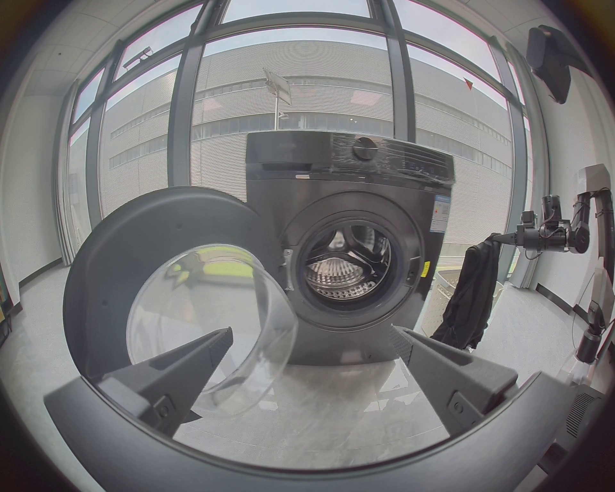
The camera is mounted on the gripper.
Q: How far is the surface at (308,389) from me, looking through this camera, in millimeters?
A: 527
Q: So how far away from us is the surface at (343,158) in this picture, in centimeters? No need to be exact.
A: 37
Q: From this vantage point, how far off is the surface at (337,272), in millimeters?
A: 790
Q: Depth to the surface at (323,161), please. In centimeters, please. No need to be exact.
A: 37
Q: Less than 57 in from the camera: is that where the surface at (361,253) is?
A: yes
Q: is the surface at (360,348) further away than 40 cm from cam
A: yes
